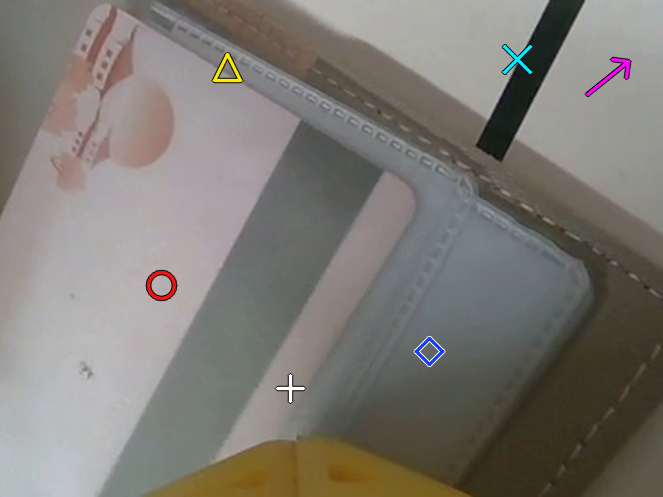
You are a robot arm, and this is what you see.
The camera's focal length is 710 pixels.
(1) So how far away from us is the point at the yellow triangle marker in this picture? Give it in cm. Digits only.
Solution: 9.8
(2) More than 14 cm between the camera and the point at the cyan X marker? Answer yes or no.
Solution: no
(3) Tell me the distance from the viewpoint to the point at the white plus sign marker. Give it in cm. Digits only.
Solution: 9.6
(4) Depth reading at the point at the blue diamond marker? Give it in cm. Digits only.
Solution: 9.1
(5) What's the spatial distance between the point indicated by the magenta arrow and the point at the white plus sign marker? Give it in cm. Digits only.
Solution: 5.9
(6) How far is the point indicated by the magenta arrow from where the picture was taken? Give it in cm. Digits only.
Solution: 8.4
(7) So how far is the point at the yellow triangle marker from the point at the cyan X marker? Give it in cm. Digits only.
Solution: 3.9
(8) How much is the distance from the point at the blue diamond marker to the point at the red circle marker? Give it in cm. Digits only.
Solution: 4.0
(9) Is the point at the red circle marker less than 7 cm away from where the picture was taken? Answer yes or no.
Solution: no
